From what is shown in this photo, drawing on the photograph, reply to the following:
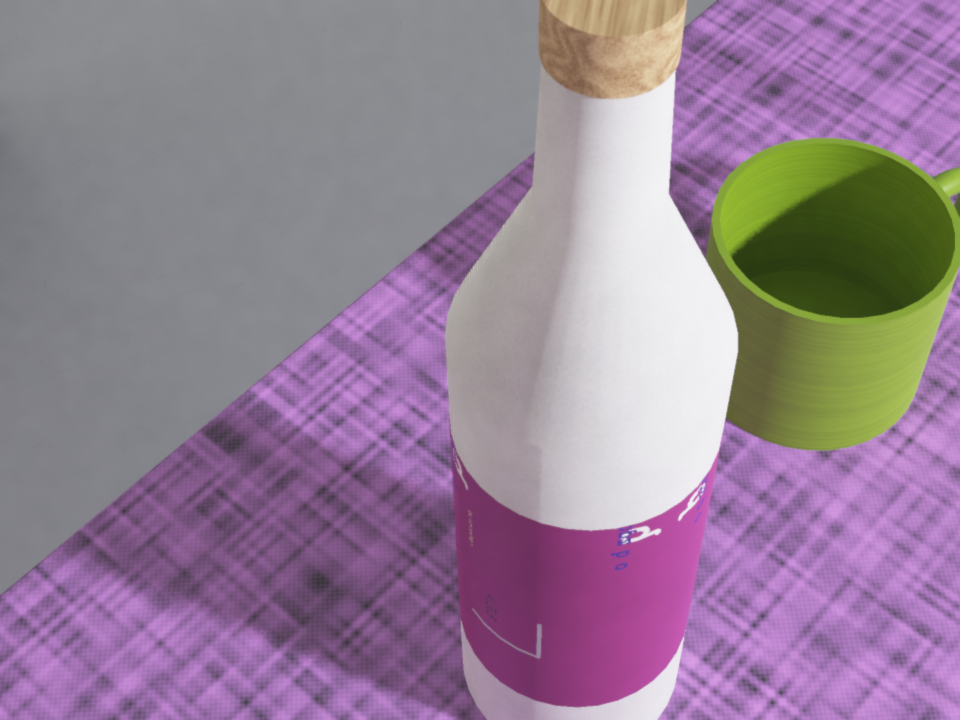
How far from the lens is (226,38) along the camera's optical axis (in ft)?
6.651

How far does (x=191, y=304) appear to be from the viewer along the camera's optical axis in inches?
69.67

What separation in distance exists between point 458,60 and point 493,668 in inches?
61.25

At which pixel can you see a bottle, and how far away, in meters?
(587,391), 0.386 meters

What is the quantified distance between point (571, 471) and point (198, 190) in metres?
1.529

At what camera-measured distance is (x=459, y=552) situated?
0.489 m

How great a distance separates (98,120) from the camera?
1.943 metres

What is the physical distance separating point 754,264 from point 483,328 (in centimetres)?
28.4

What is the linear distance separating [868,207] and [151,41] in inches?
61.02

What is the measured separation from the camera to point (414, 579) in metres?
0.586

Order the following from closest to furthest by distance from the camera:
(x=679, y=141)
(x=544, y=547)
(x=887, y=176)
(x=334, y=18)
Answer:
(x=544, y=547) → (x=887, y=176) → (x=679, y=141) → (x=334, y=18)

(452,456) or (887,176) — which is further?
(887,176)

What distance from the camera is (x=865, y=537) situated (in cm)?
59.3

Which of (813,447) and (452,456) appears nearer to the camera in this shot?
(452,456)

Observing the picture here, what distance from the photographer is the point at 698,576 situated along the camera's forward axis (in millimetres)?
584

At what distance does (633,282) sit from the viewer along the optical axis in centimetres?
37.2

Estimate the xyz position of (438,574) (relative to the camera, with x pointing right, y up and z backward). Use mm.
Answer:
(-15, -78, -587)

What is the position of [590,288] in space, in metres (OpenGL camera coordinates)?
(0.026, 0.017, -0.372)
